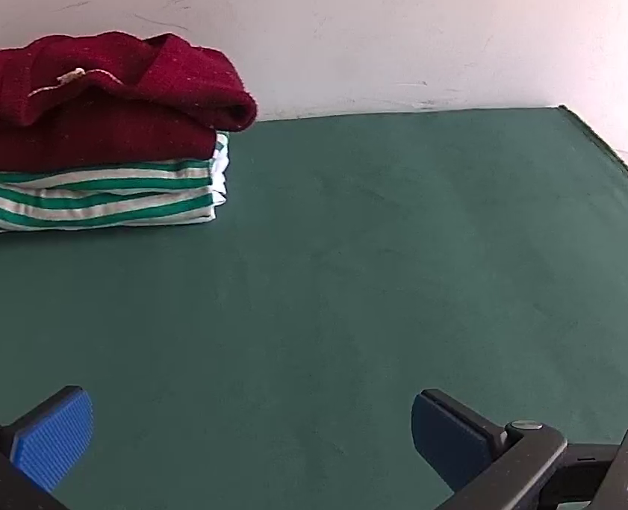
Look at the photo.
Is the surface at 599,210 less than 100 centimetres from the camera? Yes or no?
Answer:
yes
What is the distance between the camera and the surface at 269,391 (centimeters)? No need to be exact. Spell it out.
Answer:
thirty-three centimetres
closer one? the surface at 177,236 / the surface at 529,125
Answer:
the surface at 177,236
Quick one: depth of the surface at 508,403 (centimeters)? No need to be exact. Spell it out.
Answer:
thirty-two centimetres
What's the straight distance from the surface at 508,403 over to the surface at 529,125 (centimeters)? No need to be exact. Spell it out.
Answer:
forty-one centimetres
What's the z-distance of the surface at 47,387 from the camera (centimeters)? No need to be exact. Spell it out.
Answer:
thirty-two centimetres
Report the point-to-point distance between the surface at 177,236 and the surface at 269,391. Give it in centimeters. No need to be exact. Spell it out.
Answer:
eighteen centimetres
